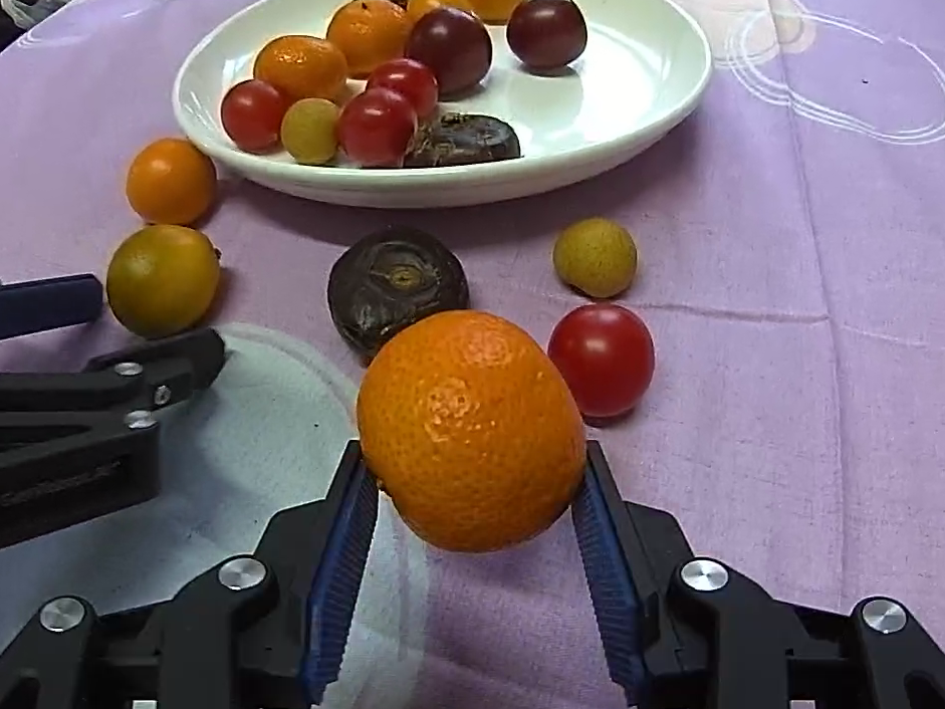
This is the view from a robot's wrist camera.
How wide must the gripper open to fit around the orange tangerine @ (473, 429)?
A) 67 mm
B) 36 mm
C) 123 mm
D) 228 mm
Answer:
B
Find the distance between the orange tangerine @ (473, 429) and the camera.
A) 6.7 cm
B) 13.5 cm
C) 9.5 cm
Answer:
C
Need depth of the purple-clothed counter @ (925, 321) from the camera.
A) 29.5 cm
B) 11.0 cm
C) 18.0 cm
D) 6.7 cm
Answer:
C
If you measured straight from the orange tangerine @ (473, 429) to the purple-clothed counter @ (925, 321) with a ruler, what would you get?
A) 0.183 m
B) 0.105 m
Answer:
A
